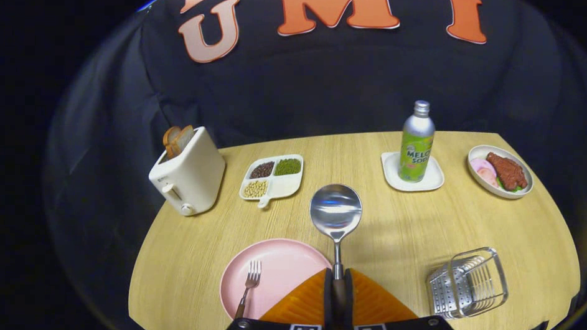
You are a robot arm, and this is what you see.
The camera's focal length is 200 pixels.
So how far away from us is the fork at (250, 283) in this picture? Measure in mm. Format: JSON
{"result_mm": 292}
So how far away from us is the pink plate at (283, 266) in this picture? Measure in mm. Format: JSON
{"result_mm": 310}
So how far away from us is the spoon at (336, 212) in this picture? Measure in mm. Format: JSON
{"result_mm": 146}
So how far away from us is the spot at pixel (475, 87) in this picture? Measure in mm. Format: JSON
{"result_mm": 423}
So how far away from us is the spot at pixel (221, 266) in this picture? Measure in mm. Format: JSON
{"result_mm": 346}
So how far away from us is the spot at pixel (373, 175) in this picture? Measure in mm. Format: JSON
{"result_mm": 449}
